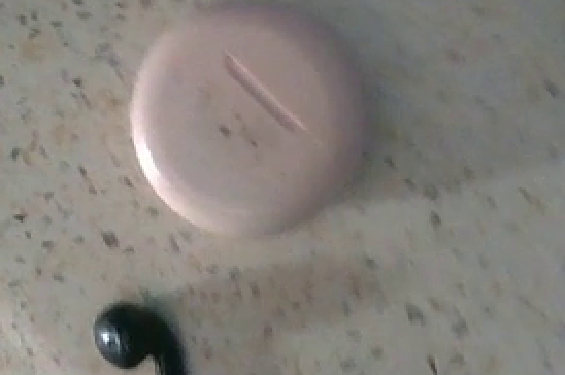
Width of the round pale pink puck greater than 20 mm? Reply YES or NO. YES.
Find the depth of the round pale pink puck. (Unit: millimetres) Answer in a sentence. Looking through the camera, the round pale pink puck is about 159 mm away.
